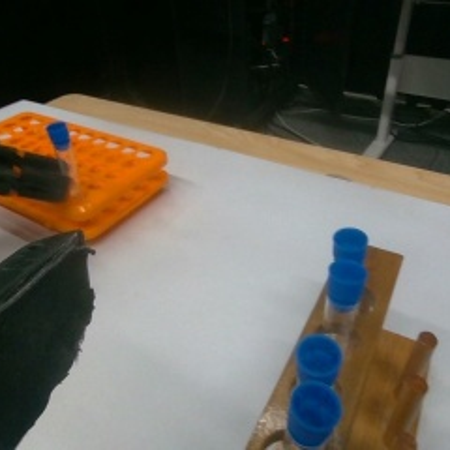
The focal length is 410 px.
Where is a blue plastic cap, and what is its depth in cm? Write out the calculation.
Position in the image: (345, 270)
Edges: (347, 261), (347, 310)
Size in the image = 310 - 261 = 49 px
Actual size ≈ 2.1 cm
Depth = focal length · actual size / size in the image = 410 · 2.1 / 49 = 17.6 cm
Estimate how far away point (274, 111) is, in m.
2.06
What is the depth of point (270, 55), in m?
1.96
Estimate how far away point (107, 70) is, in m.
1.71
